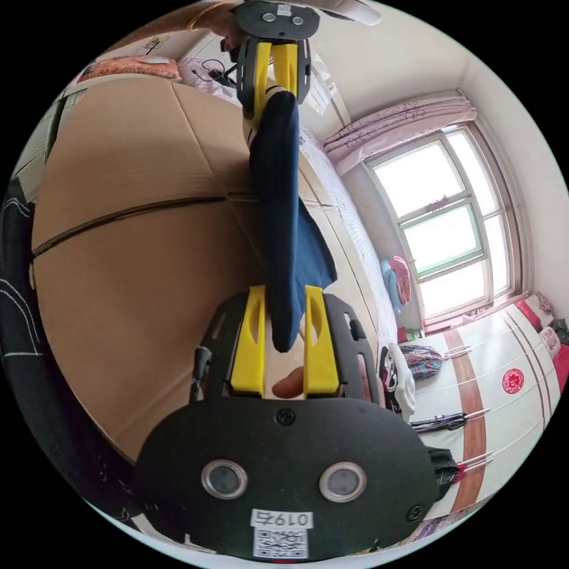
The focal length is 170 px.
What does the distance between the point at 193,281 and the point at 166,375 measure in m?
0.118

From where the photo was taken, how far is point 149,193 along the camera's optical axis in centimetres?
16.0

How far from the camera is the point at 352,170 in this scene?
87.18 inches

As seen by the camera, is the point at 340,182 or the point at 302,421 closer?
the point at 302,421

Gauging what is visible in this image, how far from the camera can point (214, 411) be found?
45mm

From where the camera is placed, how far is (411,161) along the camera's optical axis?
1940mm

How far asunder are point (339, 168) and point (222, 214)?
2833mm

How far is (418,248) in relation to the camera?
8.031ft

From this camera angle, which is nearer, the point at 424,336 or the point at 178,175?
the point at 178,175

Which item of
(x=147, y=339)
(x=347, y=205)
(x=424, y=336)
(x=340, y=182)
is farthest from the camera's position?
(x=424, y=336)

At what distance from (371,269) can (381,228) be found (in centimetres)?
138.2

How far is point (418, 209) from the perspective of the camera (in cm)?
219.0

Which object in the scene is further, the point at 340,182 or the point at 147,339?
the point at 340,182

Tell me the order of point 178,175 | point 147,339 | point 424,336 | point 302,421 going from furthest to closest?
point 424,336
point 178,175
point 147,339
point 302,421

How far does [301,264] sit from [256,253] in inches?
4.05

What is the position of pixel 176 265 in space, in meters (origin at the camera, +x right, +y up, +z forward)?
(-0.135, 0.028, 0.181)

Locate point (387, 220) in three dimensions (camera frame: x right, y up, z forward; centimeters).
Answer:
(169.6, 112.1, 230.7)

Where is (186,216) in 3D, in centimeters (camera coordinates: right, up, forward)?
(-14.3, 10.5, 20.3)

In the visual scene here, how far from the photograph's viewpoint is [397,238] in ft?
7.692

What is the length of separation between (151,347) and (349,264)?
80.1 cm

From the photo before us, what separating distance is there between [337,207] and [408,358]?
2.316 metres

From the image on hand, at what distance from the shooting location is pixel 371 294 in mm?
1030

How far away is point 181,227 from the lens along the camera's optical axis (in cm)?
19.5
